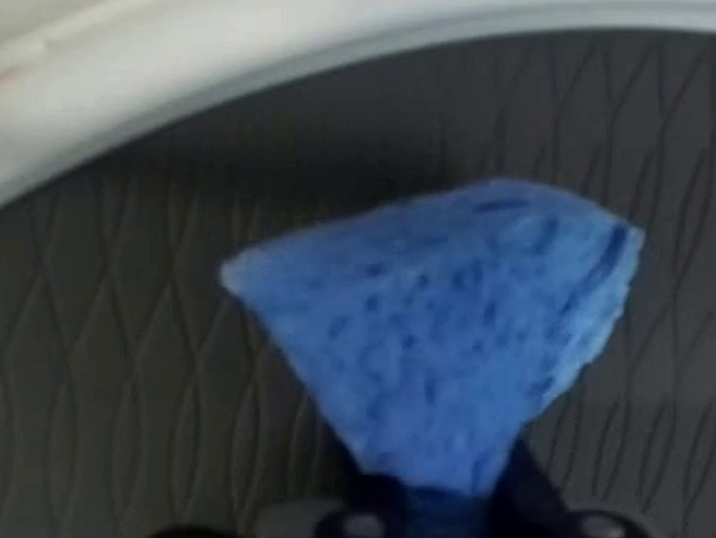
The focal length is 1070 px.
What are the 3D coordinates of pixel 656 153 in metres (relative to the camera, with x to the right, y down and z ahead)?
(0.051, -0.020, 0.199)

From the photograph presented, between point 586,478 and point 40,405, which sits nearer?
point 40,405

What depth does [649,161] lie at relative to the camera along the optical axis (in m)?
0.199

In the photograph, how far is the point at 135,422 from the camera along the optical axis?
0.177 meters

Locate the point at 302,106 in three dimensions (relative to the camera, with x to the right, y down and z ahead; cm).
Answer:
(-0.9, -2.5, 17.2)

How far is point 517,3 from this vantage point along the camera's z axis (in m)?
0.173

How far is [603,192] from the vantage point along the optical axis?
197mm

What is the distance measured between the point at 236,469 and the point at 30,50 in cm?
7.8

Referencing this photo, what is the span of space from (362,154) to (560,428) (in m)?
0.069

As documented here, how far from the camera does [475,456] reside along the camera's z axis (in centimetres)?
14.7

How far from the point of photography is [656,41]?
0.192 m

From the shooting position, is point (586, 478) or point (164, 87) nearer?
point (164, 87)

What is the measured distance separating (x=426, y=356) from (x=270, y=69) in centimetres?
5.1

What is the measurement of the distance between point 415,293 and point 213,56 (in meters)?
0.047

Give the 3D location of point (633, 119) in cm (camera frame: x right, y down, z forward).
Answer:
(4.6, -2.5, 19.6)

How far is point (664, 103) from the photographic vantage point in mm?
197

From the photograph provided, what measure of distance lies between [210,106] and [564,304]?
0.199 feet

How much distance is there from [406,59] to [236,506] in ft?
0.267

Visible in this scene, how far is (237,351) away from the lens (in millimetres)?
180

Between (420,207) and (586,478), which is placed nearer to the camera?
(420,207)

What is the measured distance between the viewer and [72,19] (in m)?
0.166
